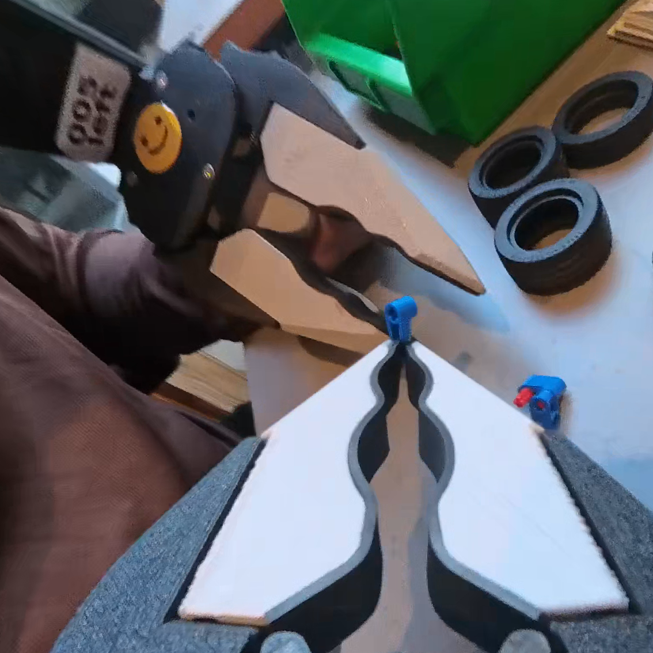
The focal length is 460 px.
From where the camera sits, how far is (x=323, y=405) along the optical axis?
106 mm

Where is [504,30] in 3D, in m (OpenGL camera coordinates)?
(0.090, 0.143, -0.240)

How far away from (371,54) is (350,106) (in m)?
0.116

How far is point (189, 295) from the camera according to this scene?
1.194 ft

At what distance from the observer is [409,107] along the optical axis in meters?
0.265

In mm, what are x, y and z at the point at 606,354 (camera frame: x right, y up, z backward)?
(102, -10, -154)

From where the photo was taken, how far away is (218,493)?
83mm

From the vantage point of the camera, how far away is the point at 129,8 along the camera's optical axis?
446.6 centimetres

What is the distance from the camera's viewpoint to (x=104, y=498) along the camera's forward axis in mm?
238

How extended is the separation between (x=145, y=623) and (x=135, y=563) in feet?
0.038

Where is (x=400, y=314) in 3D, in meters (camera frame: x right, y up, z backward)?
(0.024, 0.003, -0.143)

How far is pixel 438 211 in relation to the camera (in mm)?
267

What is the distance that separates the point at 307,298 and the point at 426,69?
0.137 metres

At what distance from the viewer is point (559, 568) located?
0.196 feet

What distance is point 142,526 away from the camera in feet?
0.769
